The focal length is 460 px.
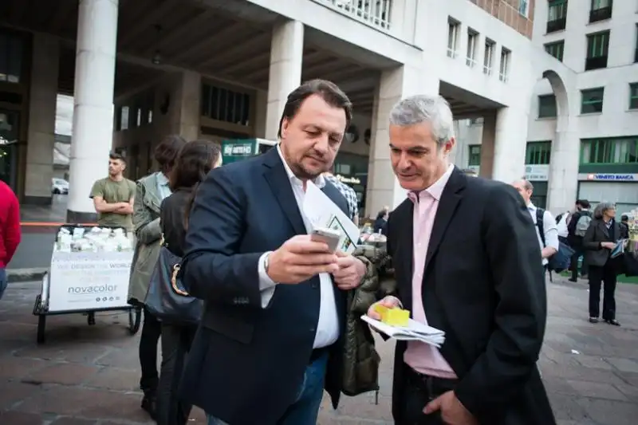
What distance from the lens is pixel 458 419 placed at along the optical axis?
1467mm

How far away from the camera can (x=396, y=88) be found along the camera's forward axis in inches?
648

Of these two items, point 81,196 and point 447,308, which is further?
point 81,196

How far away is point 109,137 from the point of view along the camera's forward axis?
1048 cm

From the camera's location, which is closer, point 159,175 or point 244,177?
point 244,177

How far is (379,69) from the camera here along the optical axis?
676 inches

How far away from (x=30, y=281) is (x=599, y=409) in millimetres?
7334

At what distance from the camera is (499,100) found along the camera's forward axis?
20.9 metres

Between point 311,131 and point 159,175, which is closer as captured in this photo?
point 311,131

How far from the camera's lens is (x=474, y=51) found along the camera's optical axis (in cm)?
1970

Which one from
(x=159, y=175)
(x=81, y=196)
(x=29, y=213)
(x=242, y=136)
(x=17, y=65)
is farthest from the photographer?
(x=242, y=136)

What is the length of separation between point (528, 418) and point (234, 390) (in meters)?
0.96

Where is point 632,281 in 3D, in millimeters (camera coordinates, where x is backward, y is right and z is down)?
(-11742, 8011, 1771)

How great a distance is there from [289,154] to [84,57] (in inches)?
413

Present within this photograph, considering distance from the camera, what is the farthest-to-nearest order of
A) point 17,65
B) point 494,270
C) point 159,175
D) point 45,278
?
point 17,65
point 45,278
point 159,175
point 494,270

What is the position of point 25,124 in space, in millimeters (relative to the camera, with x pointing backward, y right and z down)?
(-17547, -11181, -3347)

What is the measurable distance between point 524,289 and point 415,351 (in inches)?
18.2

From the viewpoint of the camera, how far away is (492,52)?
2059 centimetres

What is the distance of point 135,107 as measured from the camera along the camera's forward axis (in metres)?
25.4

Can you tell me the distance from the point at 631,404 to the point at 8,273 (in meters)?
7.65

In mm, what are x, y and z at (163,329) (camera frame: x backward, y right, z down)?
(-2828, -954, 721)

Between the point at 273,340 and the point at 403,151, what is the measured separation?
0.76 meters

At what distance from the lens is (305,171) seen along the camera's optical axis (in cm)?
161
